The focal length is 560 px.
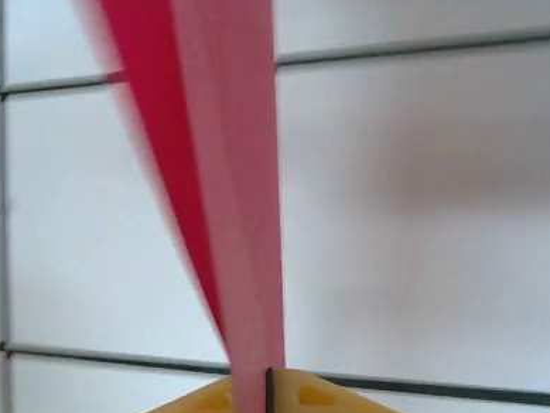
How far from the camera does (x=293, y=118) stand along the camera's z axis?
0.175 m

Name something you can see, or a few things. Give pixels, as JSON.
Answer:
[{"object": "plane", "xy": [221, 109]}]

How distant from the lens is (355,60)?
0.170 meters

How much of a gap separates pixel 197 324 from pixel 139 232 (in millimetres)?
38

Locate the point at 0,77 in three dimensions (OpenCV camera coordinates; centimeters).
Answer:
(-10.7, -5.0, 21.1)

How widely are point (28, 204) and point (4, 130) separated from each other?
0.031 meters

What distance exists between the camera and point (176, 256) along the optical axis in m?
0.190

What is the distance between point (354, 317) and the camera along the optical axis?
17.2cm

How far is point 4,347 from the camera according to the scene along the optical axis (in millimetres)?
214

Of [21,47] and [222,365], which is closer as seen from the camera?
[222,365]

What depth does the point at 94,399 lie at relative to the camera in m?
0.201

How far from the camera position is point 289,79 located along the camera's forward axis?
175 millimetres

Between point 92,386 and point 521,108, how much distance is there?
0.170 metres

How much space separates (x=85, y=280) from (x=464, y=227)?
0.131 m

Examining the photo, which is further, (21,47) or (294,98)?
(21,47)

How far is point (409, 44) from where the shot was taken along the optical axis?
16.5 centimetres

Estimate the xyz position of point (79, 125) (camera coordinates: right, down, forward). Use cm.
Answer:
(-7.1, -3.0, 20.0)

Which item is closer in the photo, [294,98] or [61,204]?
[294,98]
